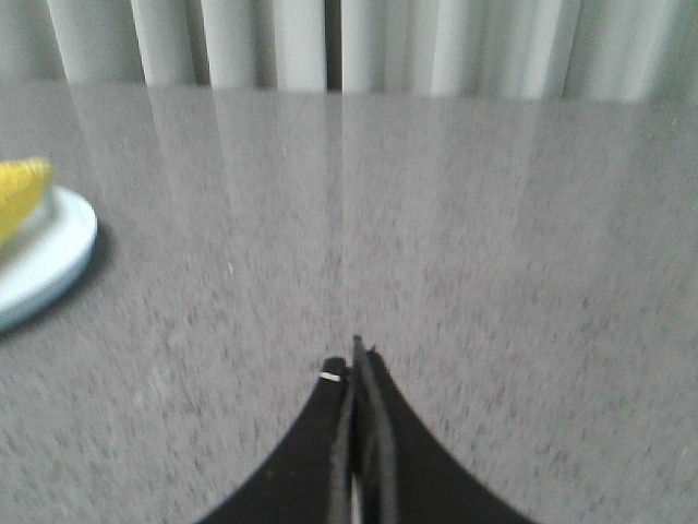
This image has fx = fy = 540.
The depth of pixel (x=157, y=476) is 22.6 cm.
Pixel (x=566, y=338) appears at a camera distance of 29.6 cm.
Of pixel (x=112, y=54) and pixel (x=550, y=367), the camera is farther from pixel (x=112, y=54).
